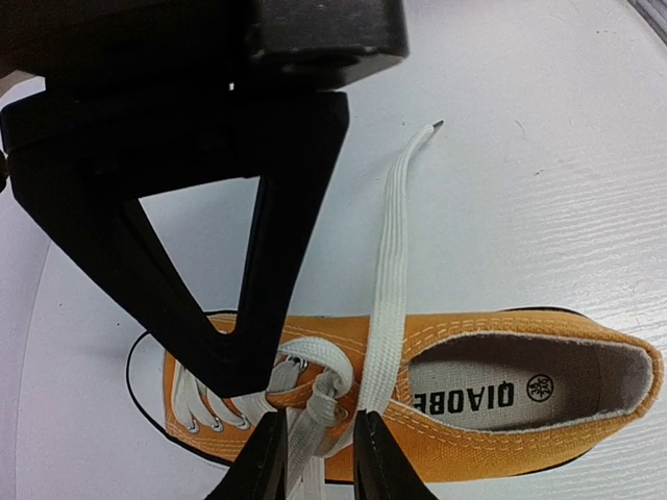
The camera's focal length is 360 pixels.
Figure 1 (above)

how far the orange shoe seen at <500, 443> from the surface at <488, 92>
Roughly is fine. About 20 cm
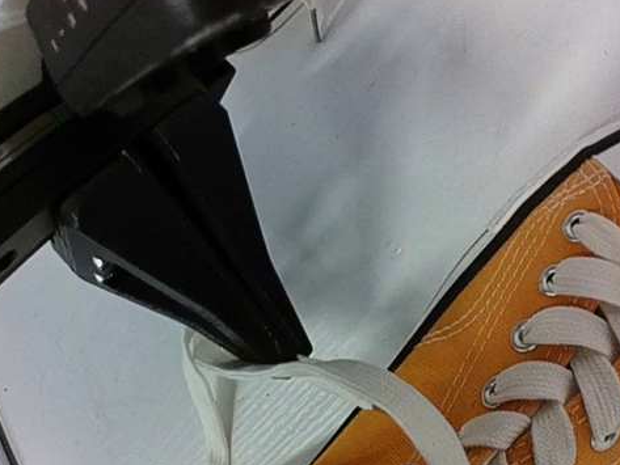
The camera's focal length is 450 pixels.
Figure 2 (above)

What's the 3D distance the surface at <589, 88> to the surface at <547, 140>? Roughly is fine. About 3 cm
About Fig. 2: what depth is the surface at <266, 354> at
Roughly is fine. About 12 cm
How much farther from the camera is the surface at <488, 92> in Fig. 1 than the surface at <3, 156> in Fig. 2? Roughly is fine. 12 cm
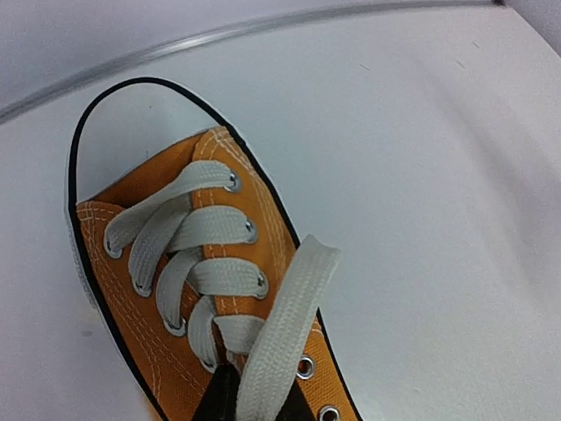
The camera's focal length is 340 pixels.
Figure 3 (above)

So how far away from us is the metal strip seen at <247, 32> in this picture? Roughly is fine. About 37 cm
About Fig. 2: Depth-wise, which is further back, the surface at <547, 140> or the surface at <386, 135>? The surface at <386, 135>
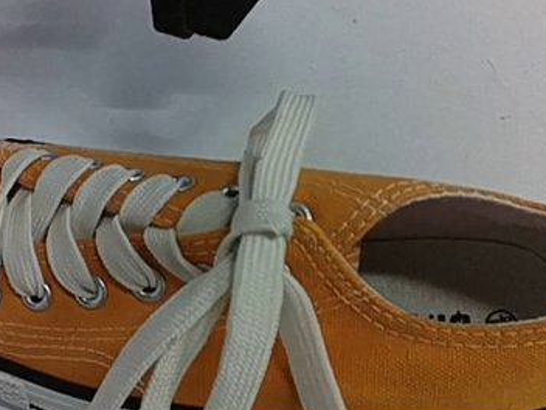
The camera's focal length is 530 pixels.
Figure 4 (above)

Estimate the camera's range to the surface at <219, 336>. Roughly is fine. About 13 cm
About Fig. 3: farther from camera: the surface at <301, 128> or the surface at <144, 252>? The surface at <301, 128>
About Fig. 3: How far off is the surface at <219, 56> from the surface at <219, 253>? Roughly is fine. About 32 cm
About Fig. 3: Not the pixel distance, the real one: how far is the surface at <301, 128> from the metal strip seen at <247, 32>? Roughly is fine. About 16 cm
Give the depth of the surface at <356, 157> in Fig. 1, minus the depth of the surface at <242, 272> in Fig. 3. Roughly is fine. 13 cm
